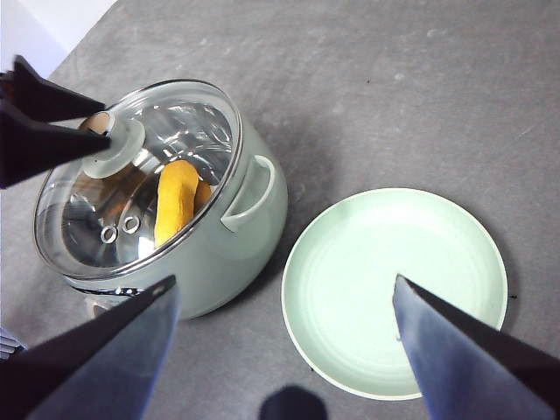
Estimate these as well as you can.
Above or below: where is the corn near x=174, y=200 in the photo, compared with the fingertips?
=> Above.
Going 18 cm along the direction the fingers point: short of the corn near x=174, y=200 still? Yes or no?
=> Yes.
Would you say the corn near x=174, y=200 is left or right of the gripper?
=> left
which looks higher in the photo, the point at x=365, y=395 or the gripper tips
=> The gripper tips.
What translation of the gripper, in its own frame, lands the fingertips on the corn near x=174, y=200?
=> Left: 12.2 cm, down: 7.5 cm and forward: 28.8 cm.
